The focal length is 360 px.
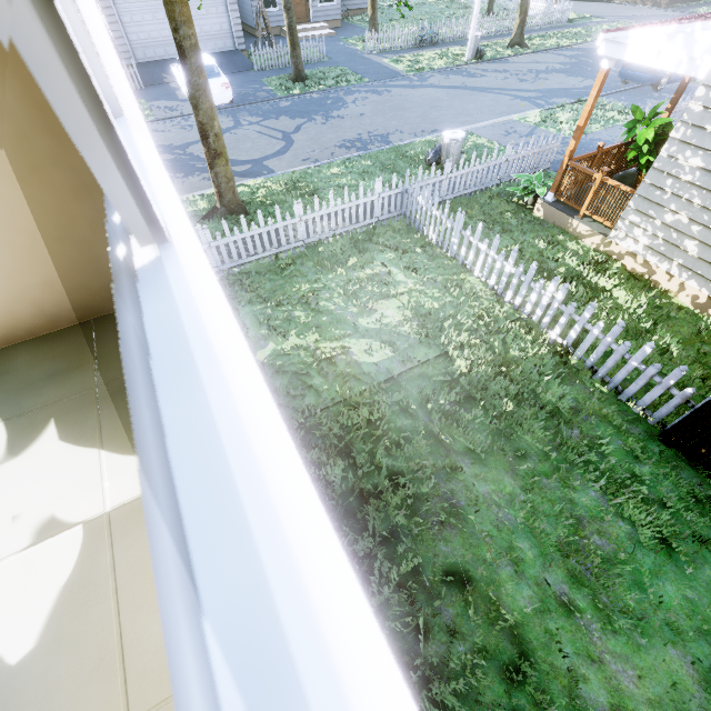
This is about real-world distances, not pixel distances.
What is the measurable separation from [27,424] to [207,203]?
10238 millimetres

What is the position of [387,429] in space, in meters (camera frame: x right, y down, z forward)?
(0.48, 1.13, 5.42)

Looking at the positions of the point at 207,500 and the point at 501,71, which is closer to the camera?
the point at 207,500

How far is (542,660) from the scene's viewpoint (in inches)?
145

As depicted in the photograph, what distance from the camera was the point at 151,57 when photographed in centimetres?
1744

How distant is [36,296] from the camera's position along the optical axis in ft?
4.53

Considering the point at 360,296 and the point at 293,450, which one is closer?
the point at 293,450

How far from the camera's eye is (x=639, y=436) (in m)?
5.22

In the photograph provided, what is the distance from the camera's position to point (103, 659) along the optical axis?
2.74 feet

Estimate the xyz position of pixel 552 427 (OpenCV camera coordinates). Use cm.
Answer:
(296, 107, 533)

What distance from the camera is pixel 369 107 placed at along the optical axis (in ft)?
49.0

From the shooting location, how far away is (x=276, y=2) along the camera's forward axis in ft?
72.0

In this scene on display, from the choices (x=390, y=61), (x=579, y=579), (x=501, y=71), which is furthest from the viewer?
(x=390, y=61)

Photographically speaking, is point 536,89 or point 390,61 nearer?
point 536,89

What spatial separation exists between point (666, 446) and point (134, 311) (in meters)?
6.80

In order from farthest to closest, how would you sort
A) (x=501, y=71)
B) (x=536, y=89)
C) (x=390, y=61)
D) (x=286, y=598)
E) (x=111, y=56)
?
(x=390, y=61), (x=501, y=71), (x=536, y=89), (x=111, y=56), (x=286, y=598)

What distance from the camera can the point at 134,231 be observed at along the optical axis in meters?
0.42

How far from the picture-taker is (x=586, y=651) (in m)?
3.71

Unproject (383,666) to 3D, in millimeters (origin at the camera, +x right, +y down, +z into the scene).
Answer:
(19, 209, 239)

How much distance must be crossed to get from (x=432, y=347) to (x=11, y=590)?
19.4ft

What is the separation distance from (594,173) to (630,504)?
6.82m

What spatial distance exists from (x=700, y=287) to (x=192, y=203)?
11.8 meters

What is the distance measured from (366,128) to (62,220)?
48.5ft
